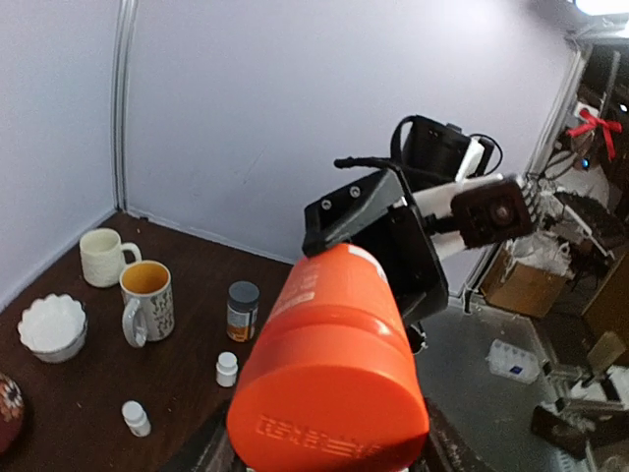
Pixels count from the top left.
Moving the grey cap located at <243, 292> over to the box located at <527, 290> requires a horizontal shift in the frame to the right.
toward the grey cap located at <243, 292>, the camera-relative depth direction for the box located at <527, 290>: closer
